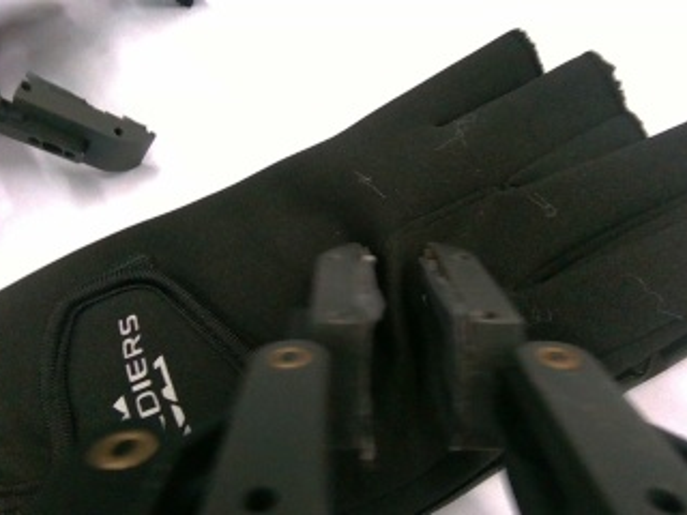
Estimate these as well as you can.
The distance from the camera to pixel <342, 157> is 5.5 inches.
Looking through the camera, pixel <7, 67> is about 8.2 inches away.
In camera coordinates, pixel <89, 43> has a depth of 8.2 inches.
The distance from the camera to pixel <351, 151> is 5.6 inches.
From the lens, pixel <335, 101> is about 7.0 inches away.
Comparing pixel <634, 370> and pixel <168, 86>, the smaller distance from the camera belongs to pixel <634, 370>.
